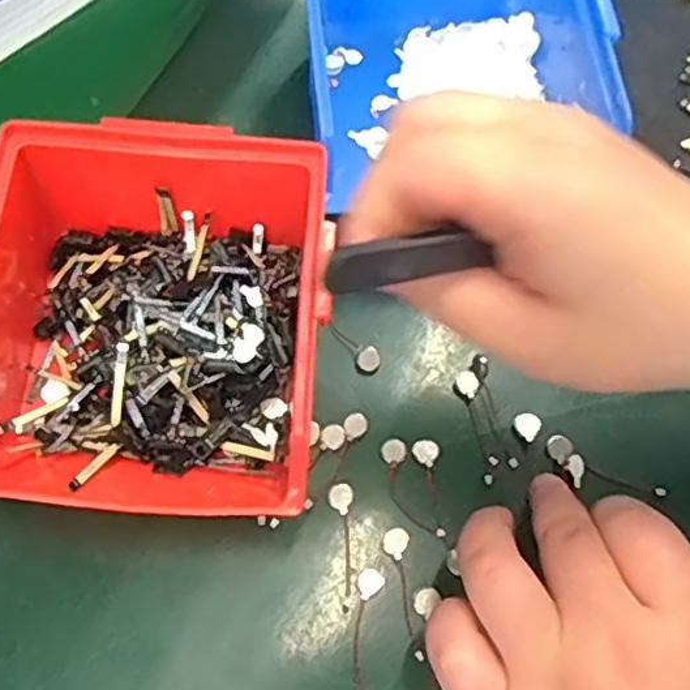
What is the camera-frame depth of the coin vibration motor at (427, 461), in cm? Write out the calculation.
Edge pixels: (419, 439), (446, 536)
Physical span across the view ≈ 3.8 cm
Apparent span = sqrt((446 - 419)^2 + (536 - 439)^2) = 101 px
Focal length ≈ 770 px
Depth = focal length * physical span / apparent span = 770 * 3.8 / 101 = 29.0 cm
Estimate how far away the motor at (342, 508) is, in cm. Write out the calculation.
Edge pixels: (346, 483), (345, 611)
Physical span across the view ≈ 4.7 cm
Apparent span = sqrt((346 - 345)^2 + (611 - 483)^2) = 128 px
Depth = focal length * physical span / apparent span = 770 * 4.7 / 128 = 28.3 cm
